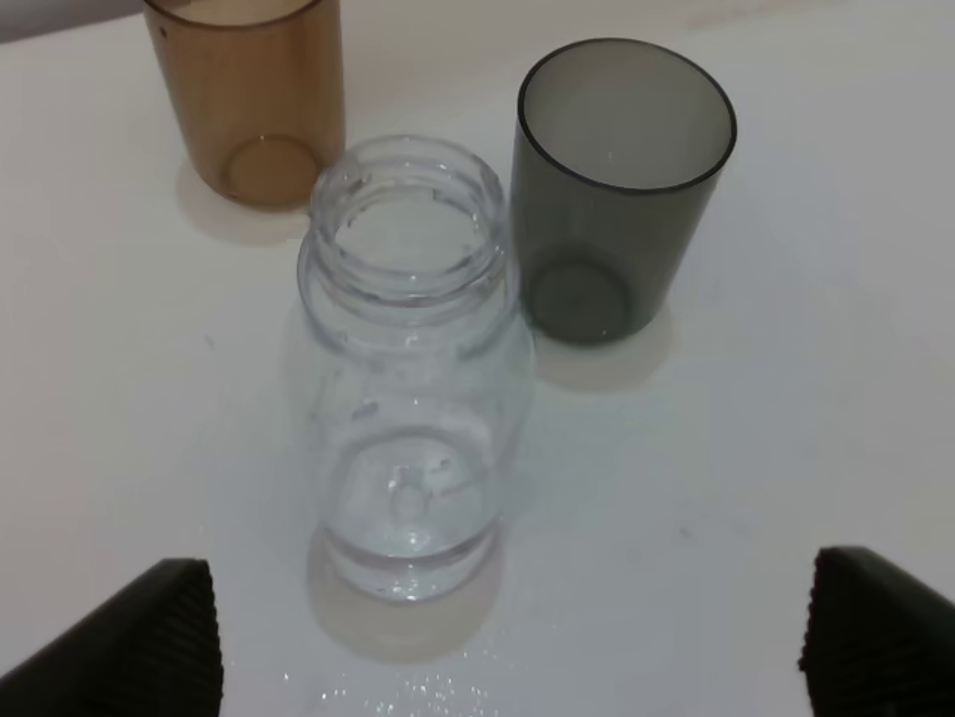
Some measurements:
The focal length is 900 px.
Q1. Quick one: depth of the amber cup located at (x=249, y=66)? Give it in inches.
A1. About 13.2 in

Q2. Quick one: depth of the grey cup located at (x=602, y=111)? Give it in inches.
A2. About 13.1 in

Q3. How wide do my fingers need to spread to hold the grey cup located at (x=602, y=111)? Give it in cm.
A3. About 6.8 cm

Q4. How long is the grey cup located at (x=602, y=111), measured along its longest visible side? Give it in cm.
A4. About 11.0 cm

